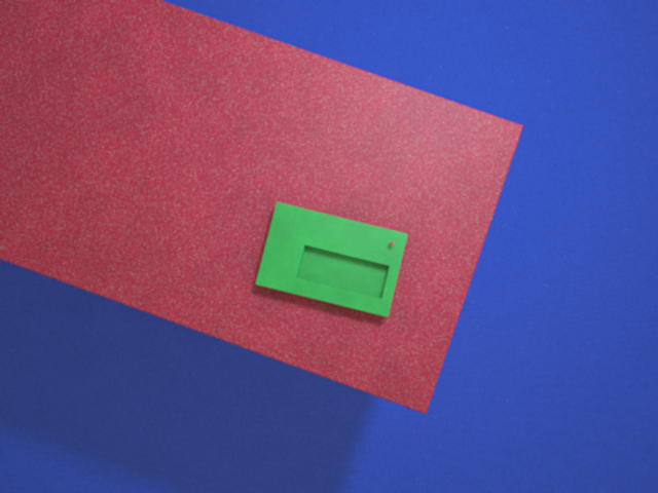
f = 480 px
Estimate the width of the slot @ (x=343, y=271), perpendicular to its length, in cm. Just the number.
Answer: 5.4
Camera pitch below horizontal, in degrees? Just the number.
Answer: 86
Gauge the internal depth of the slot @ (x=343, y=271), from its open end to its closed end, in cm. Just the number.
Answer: 1.3
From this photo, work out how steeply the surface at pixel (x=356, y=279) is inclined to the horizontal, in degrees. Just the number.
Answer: 0
